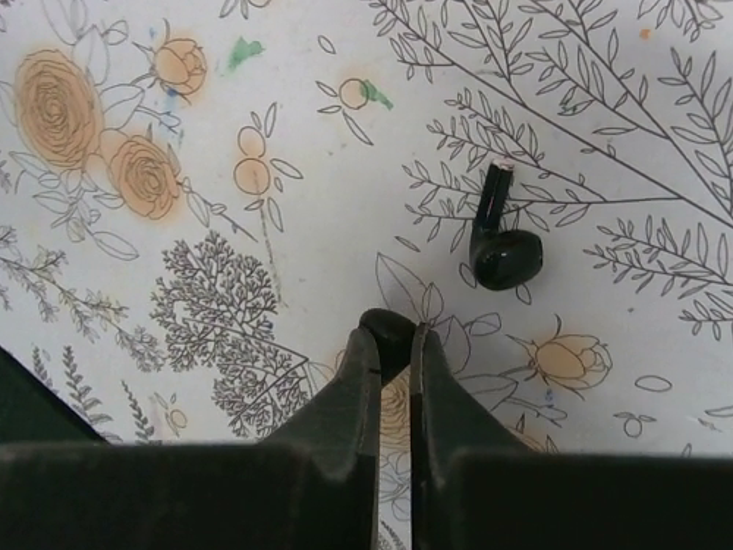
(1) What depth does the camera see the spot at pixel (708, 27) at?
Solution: It's 115 millimetres away.
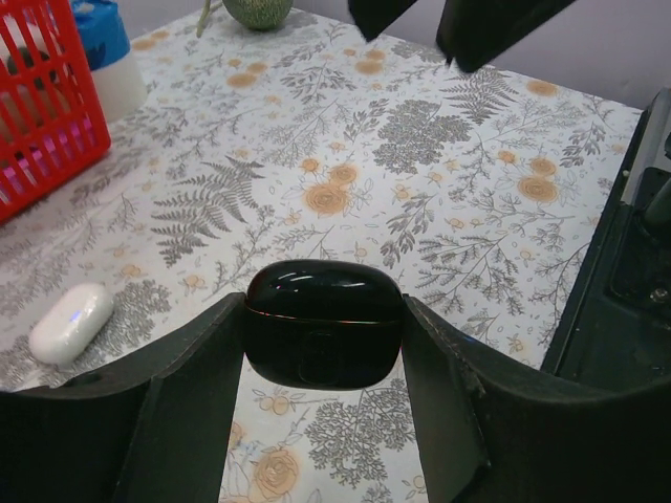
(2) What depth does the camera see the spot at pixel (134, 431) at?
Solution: It's 63 millimetres away.
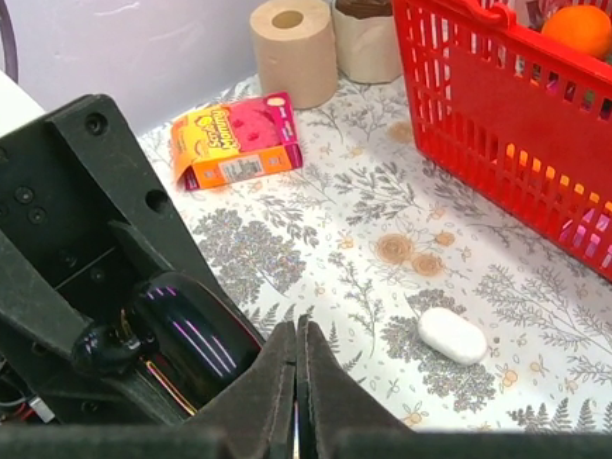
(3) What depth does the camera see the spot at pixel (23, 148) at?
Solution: It's 184 millimetres away.
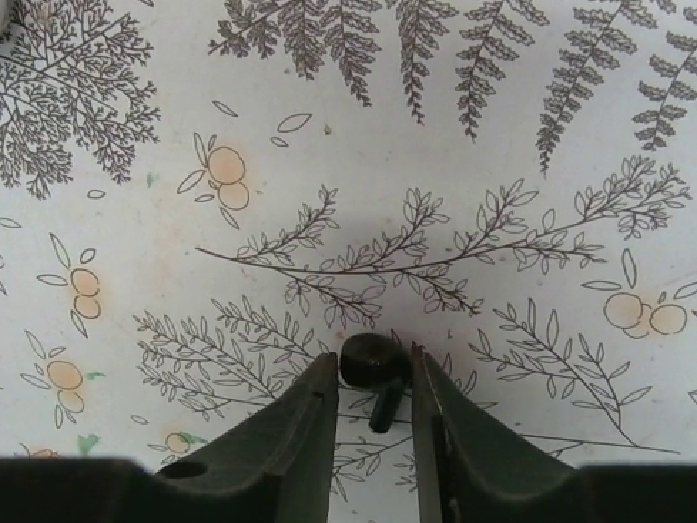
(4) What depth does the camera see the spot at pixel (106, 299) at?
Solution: It's 170 millimetres away.
